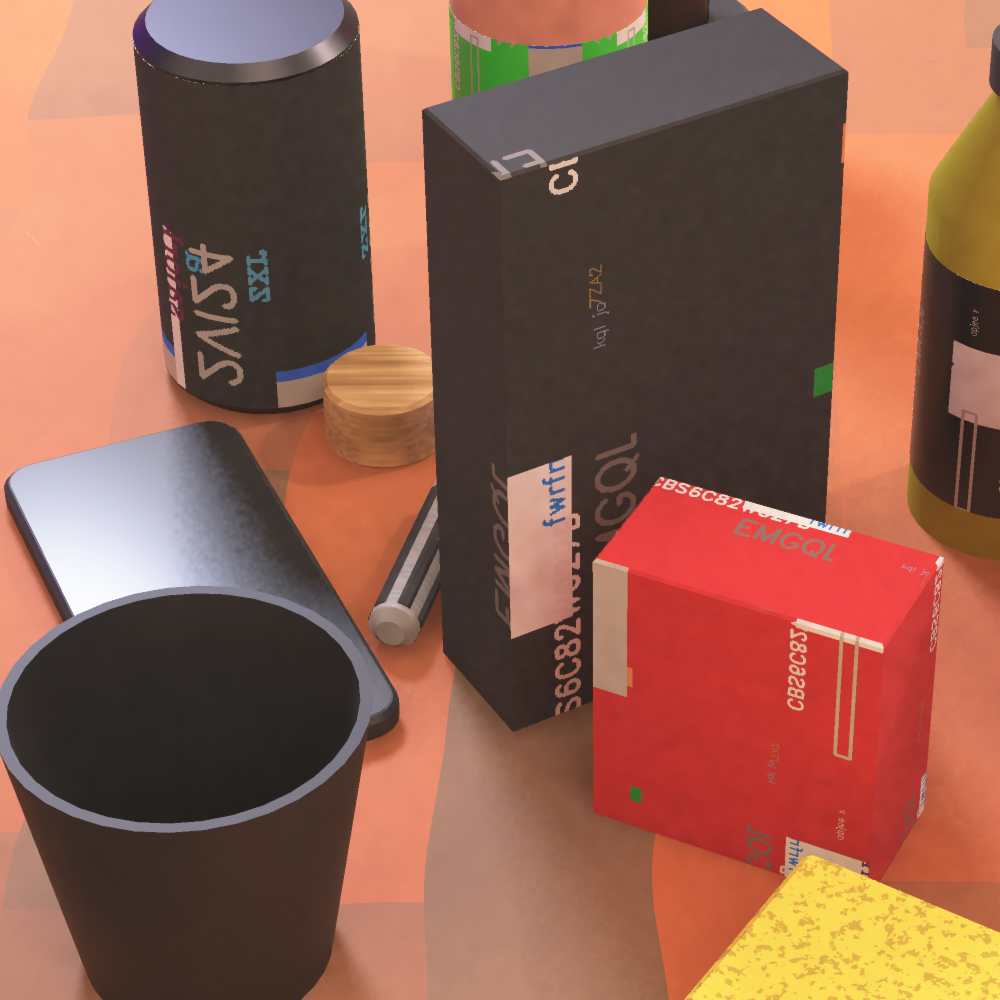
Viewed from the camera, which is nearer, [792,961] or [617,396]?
[792,961]

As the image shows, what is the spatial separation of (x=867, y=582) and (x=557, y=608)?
0.10 m

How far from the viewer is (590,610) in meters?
0.85

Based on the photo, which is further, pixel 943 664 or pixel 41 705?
pixel 943 664

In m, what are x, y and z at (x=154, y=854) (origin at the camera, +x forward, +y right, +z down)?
(0.723, -0.078, 0.080)

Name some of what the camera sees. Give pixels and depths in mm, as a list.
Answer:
- can (256, 194): 930 mm
- cup (192, 750): 805 mm

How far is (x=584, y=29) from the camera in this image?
3.120 feet

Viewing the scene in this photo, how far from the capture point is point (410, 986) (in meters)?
0.79

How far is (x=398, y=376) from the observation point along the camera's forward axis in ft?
3.15

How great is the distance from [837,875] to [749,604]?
0.07 m

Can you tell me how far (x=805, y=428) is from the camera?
33.66 inches

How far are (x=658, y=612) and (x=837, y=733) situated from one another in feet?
0.17

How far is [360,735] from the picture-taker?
0.74 metres

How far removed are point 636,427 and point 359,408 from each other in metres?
0.15

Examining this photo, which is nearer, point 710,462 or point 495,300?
point 495,300

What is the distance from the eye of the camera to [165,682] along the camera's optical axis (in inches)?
31.30

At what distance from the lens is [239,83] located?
908 millimetres

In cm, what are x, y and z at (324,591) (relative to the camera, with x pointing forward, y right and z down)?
(89.8, -4.9, 2.6)
